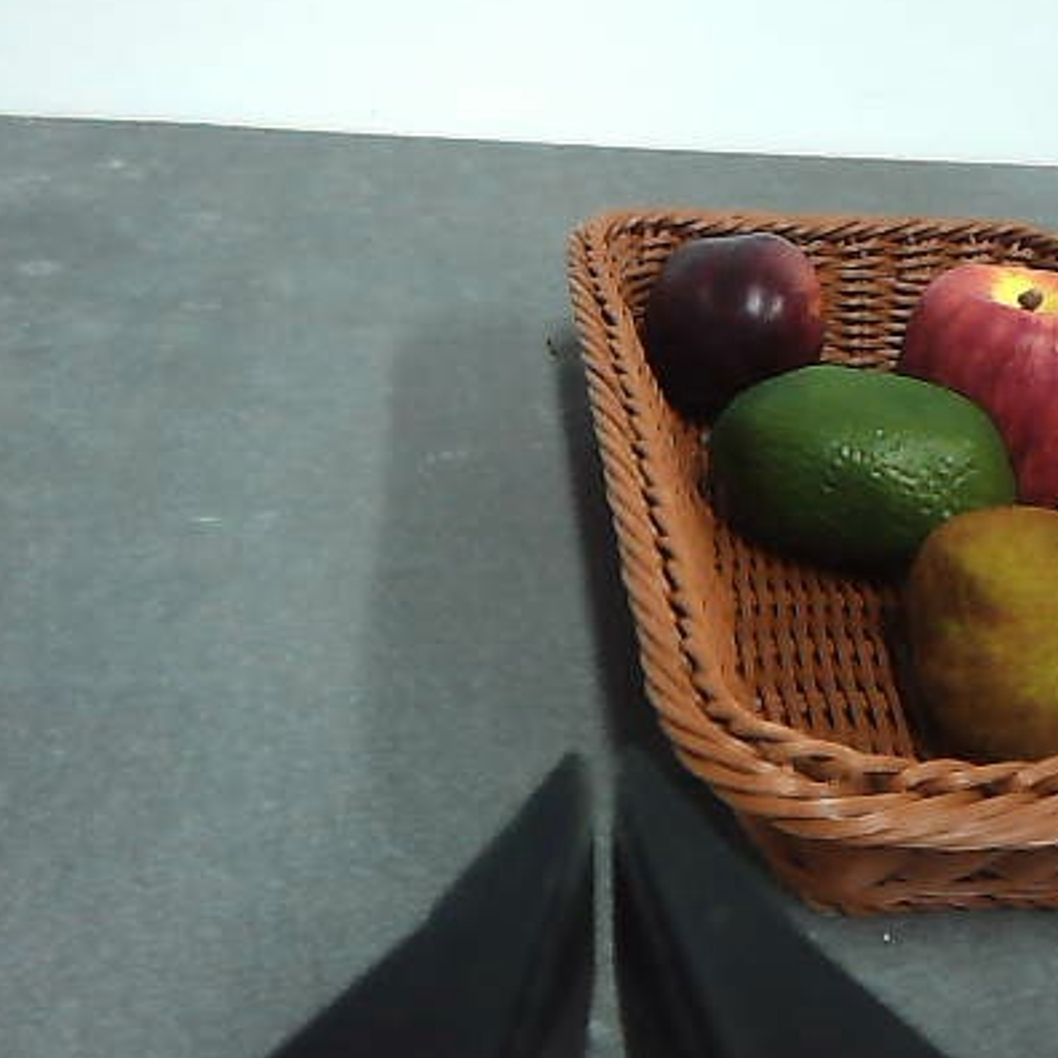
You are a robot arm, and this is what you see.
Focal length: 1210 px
Prompt: Scanning the image column by column from left to right, which do you reach first, the green fruit at <837, 466> or the red apple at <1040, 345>?
Response: The green fruit

Prompt: Would turning the camera right swing it toward or away from the green fruit at <837, 466>?
Response: Toward

Prompt: Which side of the image is free of the red apple, left or right?
Response: Left

